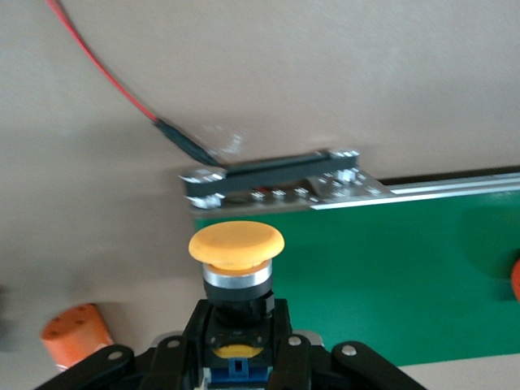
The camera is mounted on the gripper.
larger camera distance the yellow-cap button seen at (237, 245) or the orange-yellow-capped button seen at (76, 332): The orange-yellow-capped button.
